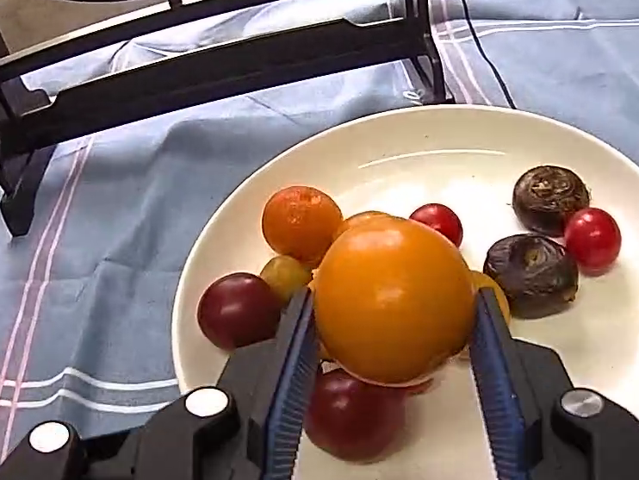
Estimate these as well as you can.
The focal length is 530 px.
Edge to edge, the yellow-orange tomato near 392,284 spans 3.3 cm.
The yellow-orange tomato near 392,284 appears at a camera distance of 10.1 cm.
